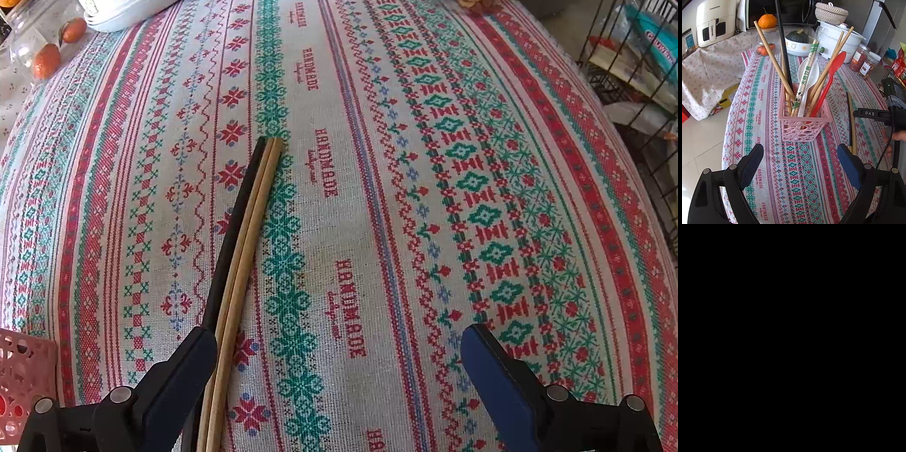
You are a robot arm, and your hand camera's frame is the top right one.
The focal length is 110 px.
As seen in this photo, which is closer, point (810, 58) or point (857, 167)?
point (857, 167)

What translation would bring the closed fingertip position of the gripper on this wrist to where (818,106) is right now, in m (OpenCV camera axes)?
(0.035, -0.049, 0.051)

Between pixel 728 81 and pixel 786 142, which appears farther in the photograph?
pixel 728 81

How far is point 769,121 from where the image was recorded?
9.75 inches

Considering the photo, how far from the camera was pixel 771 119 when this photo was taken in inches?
9.86

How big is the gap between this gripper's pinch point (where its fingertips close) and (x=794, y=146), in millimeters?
96

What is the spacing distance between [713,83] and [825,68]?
24.39 inches

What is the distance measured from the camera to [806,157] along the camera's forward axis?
0.677 feet

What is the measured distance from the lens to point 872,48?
561 mm

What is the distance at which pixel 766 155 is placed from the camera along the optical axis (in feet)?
0.658

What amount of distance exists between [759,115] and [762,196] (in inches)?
7.26

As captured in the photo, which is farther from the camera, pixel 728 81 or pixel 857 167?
pixel 728 81

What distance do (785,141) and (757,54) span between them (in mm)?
413

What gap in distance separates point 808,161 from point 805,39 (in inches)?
18.11

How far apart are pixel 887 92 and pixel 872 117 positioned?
0.070 metres

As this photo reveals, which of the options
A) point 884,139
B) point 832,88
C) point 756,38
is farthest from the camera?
point 756,38

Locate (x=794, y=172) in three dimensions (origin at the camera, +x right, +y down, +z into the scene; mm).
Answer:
(0, 121, 186)

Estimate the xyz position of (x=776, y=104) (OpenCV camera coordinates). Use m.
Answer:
(-0.048, -0.021, 0.279)

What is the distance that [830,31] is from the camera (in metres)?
0.342

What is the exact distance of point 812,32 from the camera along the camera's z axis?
2.018 feet

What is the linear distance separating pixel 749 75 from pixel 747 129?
199mm

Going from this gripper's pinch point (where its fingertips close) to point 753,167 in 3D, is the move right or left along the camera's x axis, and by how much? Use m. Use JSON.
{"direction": "left", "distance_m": 0.045}

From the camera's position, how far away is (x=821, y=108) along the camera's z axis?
0.590 feet

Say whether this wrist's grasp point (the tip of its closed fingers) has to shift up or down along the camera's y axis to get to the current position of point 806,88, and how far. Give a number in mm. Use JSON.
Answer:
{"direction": "up", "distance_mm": 79}

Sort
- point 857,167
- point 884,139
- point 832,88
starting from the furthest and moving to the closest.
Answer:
point 832,88 > point 884,139 > point 857,167

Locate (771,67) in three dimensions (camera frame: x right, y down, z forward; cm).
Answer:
(-8.5, -16.8, 36.7)

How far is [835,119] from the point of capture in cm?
26.8
